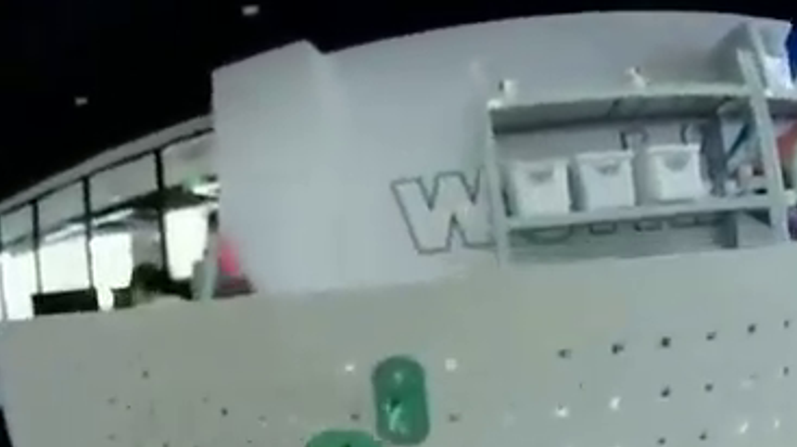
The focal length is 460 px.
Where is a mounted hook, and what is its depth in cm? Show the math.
Pixel: (398, 398)
Endpoints: (373, 404), (427, 398)
Size in the image = sqrt((427 - 373)^2 + (404 - 398)^2) = 54 px
Physical size ≈ 2.6 cm
Distance = focal length * physical size / size in the image = 460 * 2.6 / 54 = 22.1 cm
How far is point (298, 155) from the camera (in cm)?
273.3
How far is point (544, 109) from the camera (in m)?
1.942
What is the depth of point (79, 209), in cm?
416.2
